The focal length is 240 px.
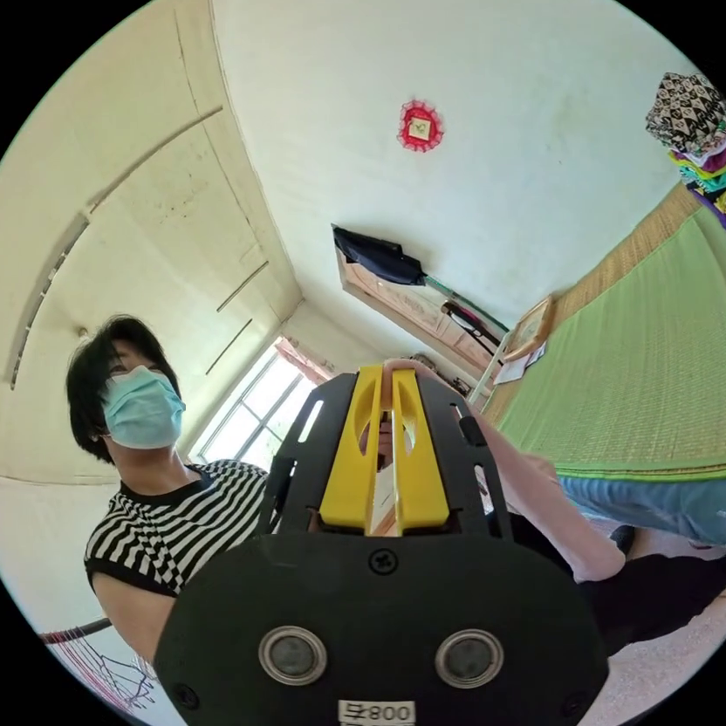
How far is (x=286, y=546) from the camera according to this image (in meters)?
0.05

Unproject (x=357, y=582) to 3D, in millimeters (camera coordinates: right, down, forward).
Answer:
(-2, 46, 39)

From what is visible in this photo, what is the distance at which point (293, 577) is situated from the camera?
40 mm

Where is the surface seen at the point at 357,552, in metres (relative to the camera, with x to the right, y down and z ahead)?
(-0.002, 0.042, 0.045)

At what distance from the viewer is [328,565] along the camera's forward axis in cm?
4.2

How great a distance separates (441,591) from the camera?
36 millimetres

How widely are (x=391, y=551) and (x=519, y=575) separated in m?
0.03

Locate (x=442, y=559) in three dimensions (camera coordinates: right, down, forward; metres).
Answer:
(0.017, 0.043, 0.041)

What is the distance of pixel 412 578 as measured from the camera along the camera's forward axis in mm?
39

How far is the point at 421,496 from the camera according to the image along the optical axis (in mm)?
62

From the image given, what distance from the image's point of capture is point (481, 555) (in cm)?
4.1

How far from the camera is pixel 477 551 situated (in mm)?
42

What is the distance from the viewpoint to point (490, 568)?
0.04 m
